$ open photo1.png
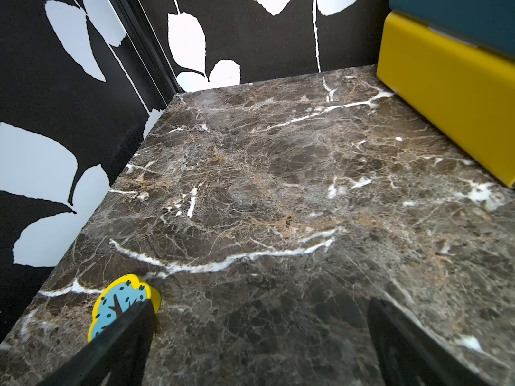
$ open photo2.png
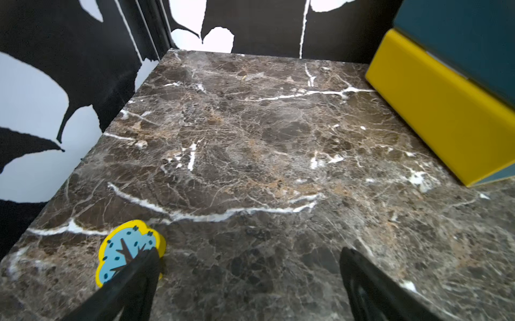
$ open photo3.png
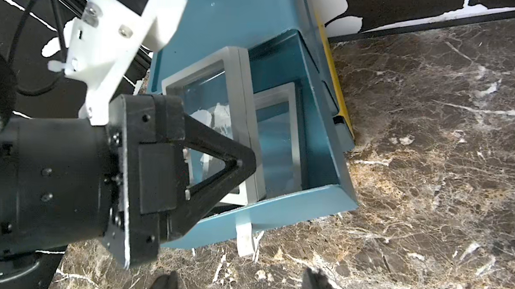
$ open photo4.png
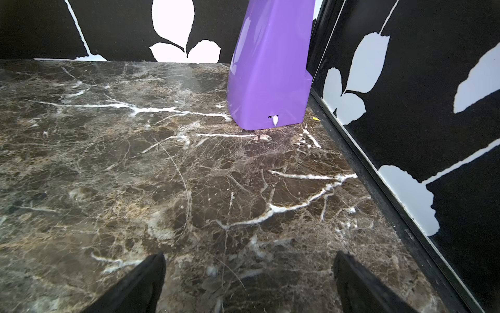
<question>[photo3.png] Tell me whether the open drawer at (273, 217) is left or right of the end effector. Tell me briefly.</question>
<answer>Going by the photo, right.</answer>
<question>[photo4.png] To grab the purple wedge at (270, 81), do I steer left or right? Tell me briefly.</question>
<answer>It's right for the purple wedge at (270, 81).</answer>
